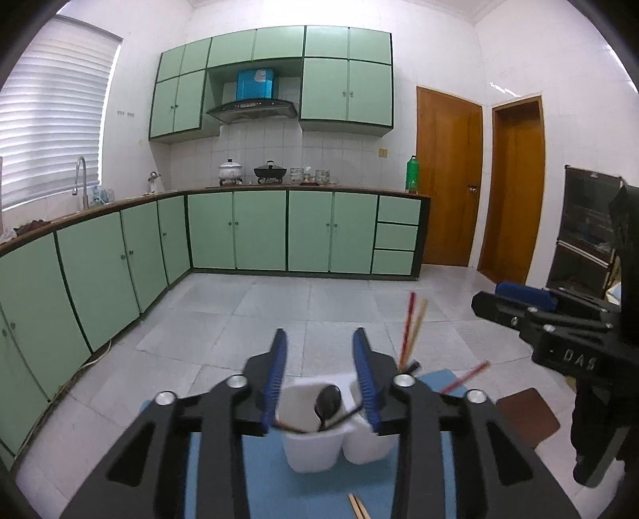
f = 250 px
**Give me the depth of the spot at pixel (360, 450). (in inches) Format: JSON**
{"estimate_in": 9.1}

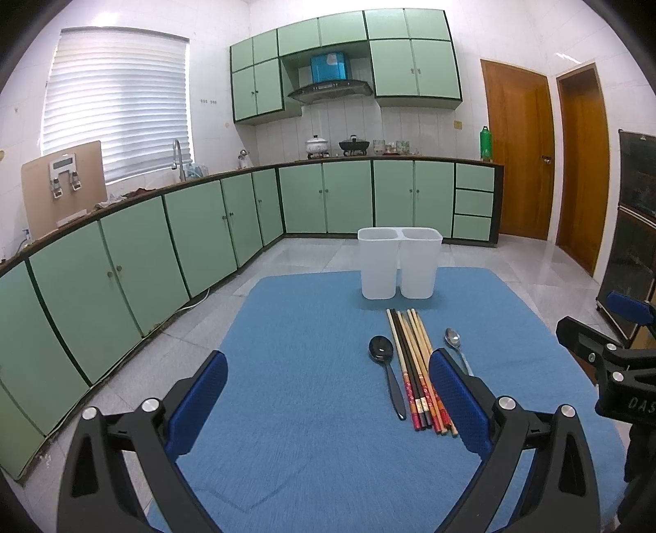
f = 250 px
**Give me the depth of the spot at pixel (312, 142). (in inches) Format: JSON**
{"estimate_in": 87.8}

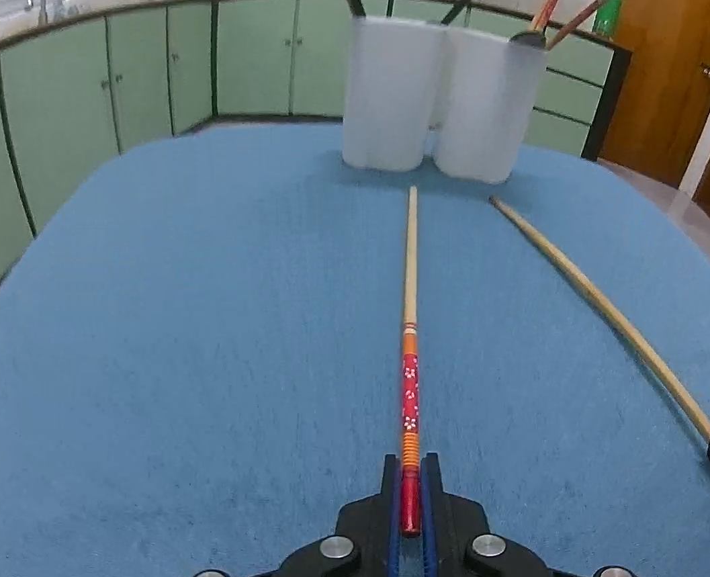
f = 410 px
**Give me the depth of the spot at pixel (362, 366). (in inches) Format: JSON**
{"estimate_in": 6.3}

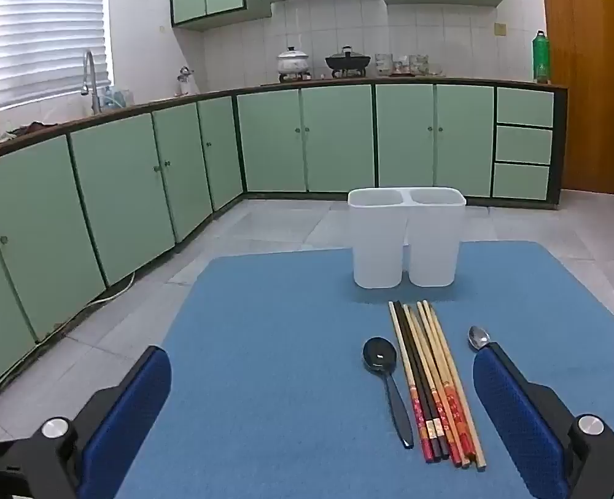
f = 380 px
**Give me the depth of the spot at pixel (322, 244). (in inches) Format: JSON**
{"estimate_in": 72.3}

